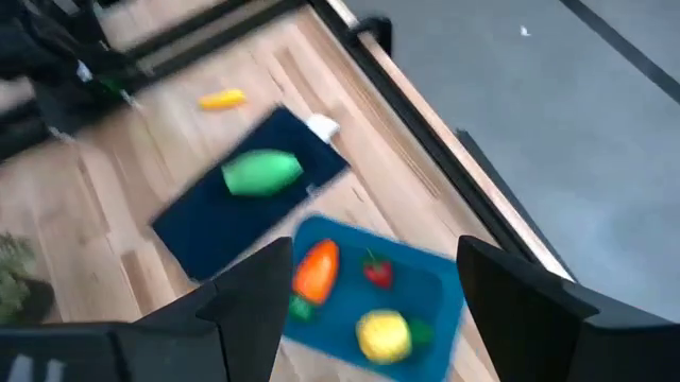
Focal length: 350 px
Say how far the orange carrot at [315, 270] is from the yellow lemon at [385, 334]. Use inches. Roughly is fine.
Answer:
4 inches
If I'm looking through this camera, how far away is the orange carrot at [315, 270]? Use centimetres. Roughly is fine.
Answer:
38 centimetres
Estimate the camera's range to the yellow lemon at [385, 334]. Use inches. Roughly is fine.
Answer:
13 inches
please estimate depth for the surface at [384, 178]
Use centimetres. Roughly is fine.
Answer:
45 centimetres
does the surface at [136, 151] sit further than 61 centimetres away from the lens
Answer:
no
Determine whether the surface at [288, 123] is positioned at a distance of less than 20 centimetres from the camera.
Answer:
no
